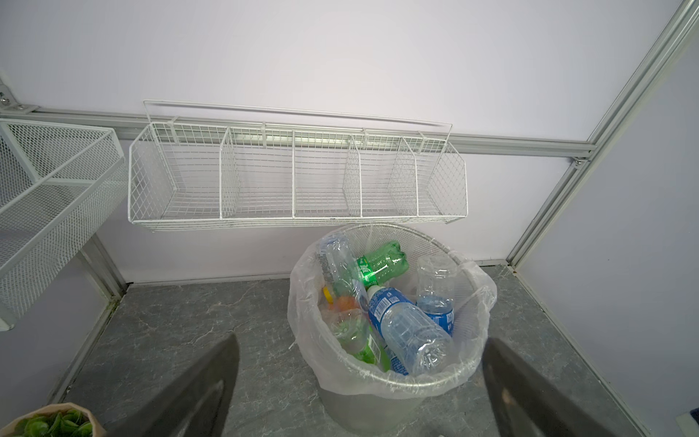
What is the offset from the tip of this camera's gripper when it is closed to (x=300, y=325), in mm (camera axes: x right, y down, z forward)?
(-68, 83, 225)

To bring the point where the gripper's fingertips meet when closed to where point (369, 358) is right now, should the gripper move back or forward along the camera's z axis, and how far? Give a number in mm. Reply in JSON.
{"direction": "forward", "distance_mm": 224}

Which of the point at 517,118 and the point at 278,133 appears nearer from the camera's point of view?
the point at 278,133

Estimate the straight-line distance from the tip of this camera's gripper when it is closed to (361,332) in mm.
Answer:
256

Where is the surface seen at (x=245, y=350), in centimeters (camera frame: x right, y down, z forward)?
(-23.6, 27.4, 53.1)

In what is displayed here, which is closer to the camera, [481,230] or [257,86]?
[257,86]

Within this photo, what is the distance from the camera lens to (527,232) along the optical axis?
823 millimetres

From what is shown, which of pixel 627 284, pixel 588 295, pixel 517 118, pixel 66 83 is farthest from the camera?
pixel 588 295

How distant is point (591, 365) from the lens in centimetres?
62.0

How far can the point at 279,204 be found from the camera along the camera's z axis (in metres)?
0.58

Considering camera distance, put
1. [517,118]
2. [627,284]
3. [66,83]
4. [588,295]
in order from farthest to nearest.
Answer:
[588,295] → [627,284] → [517,118] → [66,83]

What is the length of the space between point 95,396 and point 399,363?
55.2 cm

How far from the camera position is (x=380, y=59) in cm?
43.9

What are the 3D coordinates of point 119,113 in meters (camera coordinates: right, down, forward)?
(-0.395, -0.159, 0.412)

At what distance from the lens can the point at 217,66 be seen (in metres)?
0.40

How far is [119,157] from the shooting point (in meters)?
0.42

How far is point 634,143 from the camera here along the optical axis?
581mm

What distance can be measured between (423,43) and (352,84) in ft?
0.46

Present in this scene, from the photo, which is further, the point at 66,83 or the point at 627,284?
the point at 627,284

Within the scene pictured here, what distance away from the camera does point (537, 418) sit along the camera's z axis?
66mm

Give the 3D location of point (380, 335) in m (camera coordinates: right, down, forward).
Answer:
(0.037, 0.160, 0.351)

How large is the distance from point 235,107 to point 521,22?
537 millimetres

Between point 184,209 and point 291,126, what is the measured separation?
30.6cm

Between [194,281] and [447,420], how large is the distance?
66.0 centimetres

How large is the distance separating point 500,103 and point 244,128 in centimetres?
52.7

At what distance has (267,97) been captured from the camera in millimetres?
440

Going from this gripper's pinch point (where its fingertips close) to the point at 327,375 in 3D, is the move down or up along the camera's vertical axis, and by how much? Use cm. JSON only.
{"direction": "down", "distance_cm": 13.9}
